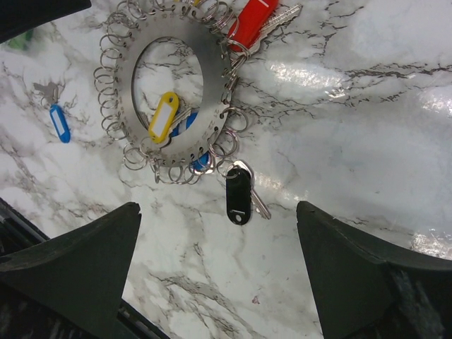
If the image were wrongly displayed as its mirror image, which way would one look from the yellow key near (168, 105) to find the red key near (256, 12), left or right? left
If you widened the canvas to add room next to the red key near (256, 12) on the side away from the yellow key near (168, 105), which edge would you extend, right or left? right
